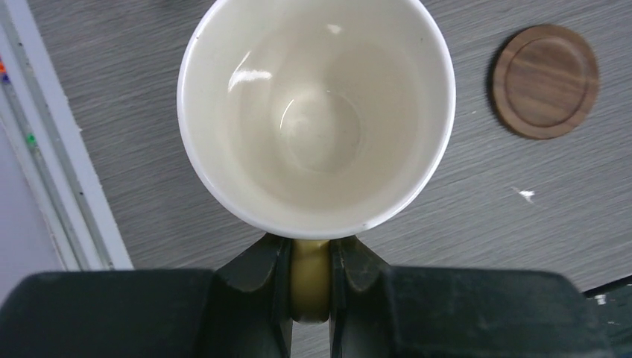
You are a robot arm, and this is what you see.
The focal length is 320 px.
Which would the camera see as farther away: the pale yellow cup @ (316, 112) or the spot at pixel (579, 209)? spot at pixel (579, 209)
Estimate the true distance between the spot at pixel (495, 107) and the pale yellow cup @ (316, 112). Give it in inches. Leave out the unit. 7.3
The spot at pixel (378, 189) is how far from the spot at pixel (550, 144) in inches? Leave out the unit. 9.3
